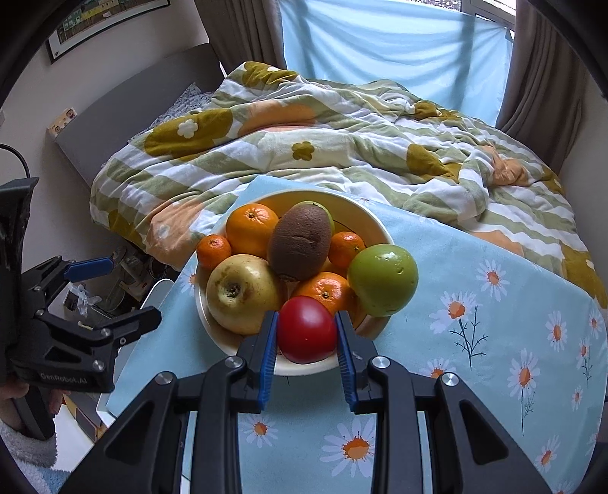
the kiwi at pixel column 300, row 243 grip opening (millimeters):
48
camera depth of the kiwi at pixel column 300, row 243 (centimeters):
17.7
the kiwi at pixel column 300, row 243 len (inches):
2.7
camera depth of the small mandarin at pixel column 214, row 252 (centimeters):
21.0
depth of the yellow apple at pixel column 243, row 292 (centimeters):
17.3
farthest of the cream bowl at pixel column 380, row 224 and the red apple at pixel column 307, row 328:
cream bowl
